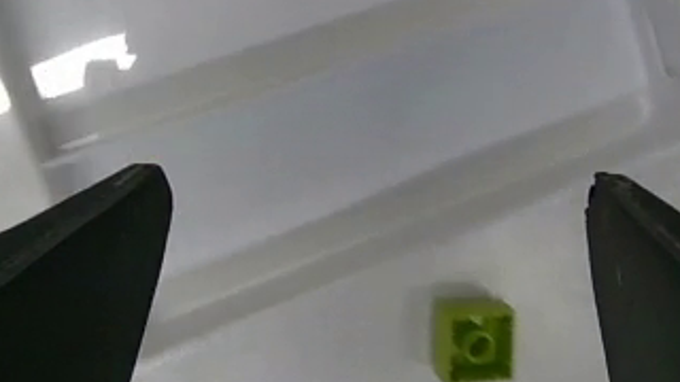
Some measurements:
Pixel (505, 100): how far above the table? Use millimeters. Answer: 0
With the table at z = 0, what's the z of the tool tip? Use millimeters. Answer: 208
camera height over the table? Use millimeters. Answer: 352
